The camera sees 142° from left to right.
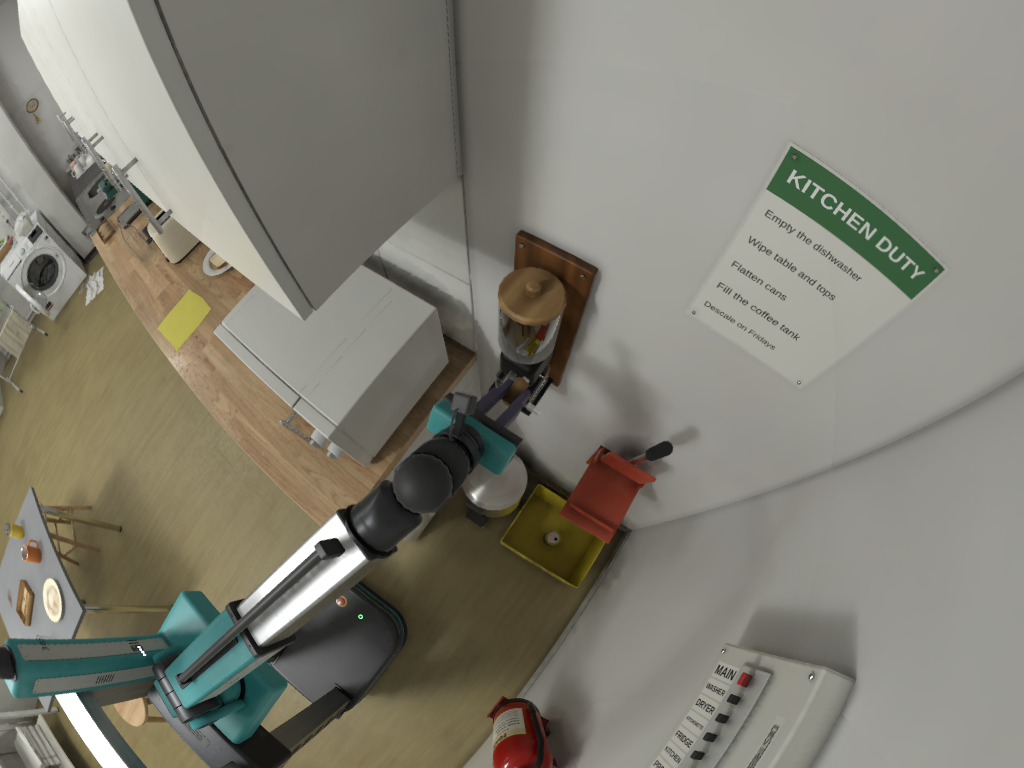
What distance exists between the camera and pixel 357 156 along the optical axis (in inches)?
15.11

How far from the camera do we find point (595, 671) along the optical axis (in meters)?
1.014

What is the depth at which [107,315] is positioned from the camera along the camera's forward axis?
2214mm

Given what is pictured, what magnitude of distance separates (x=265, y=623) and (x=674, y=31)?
2.814ft

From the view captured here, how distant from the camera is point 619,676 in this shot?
85.8cm

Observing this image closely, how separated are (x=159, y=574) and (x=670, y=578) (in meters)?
2.542

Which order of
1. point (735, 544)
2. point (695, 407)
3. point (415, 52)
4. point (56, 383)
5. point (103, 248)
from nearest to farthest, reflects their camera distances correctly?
point (415, 52) → point (695, 407) → point (735, 544) → point (103, 248) → point (56, 383)

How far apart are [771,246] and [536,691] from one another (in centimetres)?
170.2

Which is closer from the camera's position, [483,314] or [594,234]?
[594,234]

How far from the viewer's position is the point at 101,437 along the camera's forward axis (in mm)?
1817

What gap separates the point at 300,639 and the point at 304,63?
181.5cm

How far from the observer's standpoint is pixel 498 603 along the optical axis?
1650 mm

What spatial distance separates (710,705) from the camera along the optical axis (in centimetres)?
40.6

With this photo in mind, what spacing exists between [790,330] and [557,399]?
67.3 centimetres

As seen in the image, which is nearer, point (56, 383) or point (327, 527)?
point (327, 527)

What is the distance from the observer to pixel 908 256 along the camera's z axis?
10.39 inches

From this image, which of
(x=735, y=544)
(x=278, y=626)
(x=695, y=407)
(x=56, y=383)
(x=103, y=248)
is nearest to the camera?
(x=278, y=626)

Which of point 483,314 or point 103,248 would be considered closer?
point 483,314

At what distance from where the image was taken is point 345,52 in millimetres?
277

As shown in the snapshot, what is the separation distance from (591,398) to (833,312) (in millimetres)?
612

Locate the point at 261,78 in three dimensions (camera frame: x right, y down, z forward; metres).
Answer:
(-0.206, -0.251, 0.228)

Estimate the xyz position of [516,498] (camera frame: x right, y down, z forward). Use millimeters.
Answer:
(17, 427, 1495)

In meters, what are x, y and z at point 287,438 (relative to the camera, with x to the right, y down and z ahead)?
(-0.611, 0.148, 1.000)
